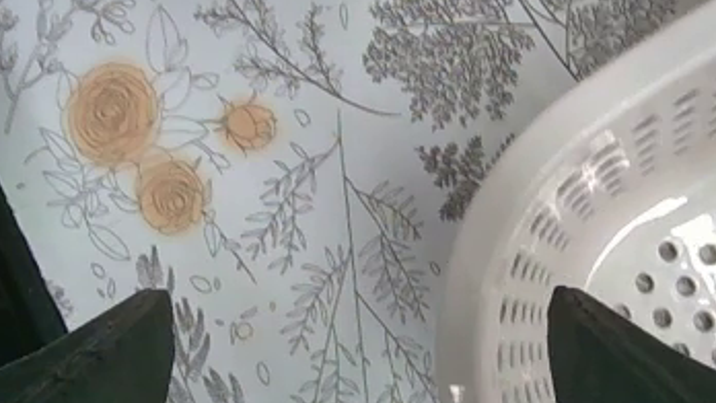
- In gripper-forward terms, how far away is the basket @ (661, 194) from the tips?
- about 8.2 cm
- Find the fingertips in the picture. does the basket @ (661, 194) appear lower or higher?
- higher
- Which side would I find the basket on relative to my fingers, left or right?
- right
